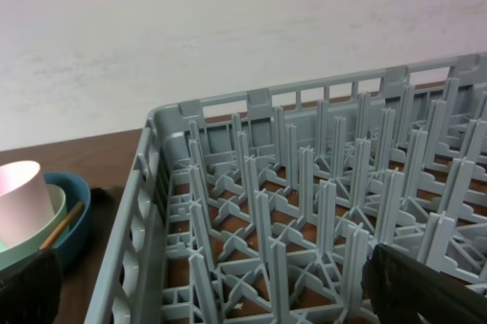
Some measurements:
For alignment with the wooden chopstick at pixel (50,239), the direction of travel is left.
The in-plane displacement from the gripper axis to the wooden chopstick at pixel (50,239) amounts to 16 cm left and 13 cm down.
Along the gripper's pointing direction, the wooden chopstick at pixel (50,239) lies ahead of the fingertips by 18 cm.
